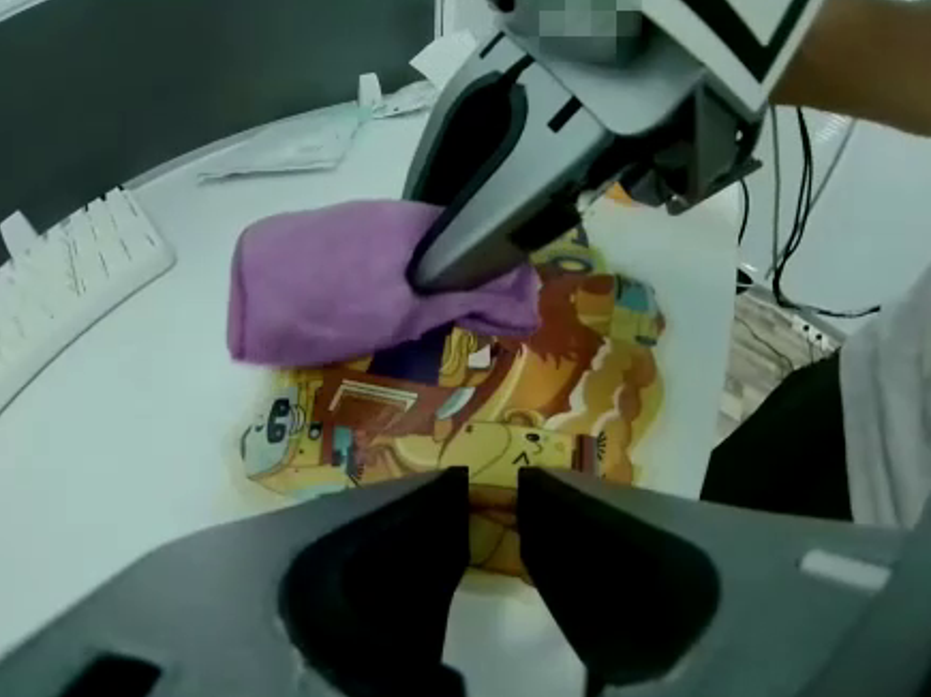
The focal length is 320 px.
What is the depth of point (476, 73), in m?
0.123
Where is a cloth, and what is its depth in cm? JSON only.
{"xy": [347, 283], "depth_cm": 13.0}
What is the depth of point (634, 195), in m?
0.143
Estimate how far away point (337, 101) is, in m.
0.439
